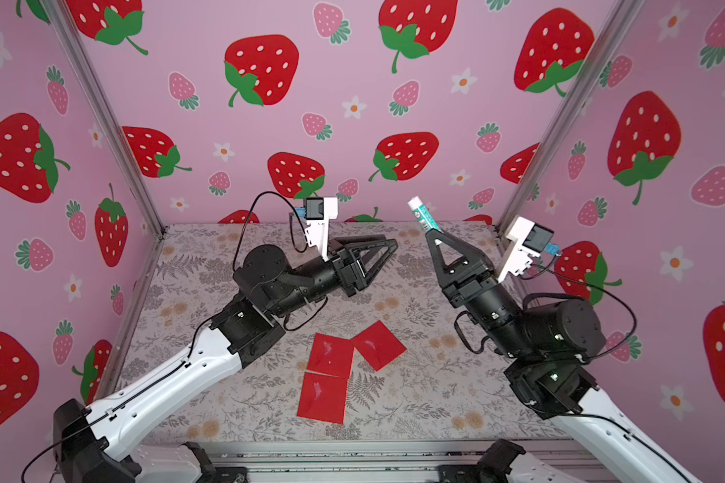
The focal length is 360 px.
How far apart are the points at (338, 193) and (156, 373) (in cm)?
85.6
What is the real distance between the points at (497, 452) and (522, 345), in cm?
32.8
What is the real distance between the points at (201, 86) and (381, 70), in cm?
45.2
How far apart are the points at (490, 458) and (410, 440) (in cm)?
18.7
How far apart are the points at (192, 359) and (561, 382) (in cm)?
47.7
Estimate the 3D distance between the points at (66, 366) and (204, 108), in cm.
71.0
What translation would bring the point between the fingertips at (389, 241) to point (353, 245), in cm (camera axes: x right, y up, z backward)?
-6.1, -0.9, 4.8
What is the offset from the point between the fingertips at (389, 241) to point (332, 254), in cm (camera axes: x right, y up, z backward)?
-8.9, -2.1, 3.5
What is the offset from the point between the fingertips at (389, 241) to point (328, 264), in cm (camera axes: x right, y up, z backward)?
-9.5, -3.5, 3.1
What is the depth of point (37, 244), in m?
0.728
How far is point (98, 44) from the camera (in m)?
0.826
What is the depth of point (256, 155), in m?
1.068
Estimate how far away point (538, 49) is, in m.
0.847
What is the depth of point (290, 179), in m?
1.132
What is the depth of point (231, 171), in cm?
110.7
